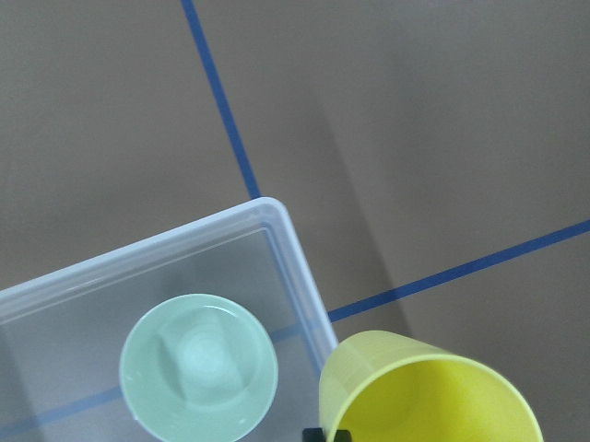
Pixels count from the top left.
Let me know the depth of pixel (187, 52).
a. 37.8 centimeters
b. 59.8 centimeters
a. 37.8 centimeters

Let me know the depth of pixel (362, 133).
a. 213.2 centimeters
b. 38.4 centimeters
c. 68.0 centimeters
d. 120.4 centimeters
b. 38.4 centimeters

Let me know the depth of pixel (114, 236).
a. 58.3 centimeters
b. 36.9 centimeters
b. 36.9 centimeters

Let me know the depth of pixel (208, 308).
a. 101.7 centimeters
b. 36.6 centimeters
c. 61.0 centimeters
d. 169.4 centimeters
b. 36.6 centimeters

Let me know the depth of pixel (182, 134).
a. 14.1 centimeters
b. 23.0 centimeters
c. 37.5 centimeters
c. 37.5 centimeters

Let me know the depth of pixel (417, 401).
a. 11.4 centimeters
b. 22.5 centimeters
b. 22.5 centimeters

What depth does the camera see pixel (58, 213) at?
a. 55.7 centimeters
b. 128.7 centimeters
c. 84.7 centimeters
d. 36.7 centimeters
d. 36.7 centimeters

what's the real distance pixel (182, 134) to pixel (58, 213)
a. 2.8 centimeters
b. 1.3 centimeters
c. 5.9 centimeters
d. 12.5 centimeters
d. 12.5 centimeters

